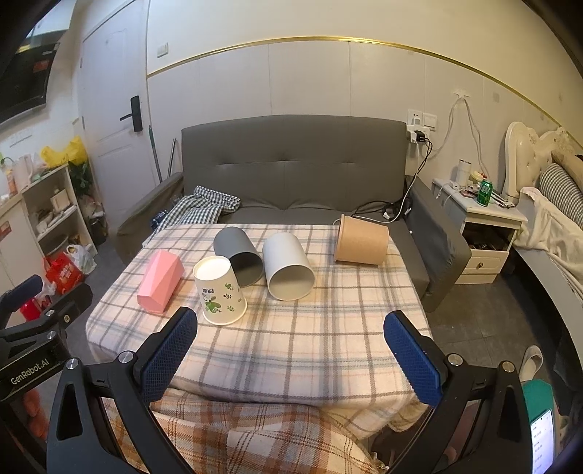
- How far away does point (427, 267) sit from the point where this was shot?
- 68.2cm.
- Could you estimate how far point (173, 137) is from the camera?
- 108.6cm.
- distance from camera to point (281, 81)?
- 86.4cm.
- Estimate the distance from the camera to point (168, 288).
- 31.2cm.
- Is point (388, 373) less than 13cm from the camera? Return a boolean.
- False
